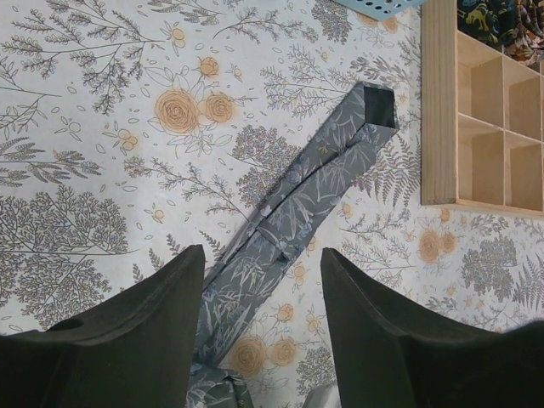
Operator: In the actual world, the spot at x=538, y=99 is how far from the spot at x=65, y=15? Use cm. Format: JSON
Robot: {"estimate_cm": 64.5}
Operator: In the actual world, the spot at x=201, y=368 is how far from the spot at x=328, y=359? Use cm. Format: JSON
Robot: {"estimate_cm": 15.8}
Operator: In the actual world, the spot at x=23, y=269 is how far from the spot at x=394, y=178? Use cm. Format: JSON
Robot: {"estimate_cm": 40.2}
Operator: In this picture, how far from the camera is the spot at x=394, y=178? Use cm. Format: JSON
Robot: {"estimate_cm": 46.6}
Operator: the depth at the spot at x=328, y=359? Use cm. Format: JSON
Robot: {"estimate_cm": 39.5}
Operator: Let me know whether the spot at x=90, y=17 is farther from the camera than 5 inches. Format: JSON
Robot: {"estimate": true}
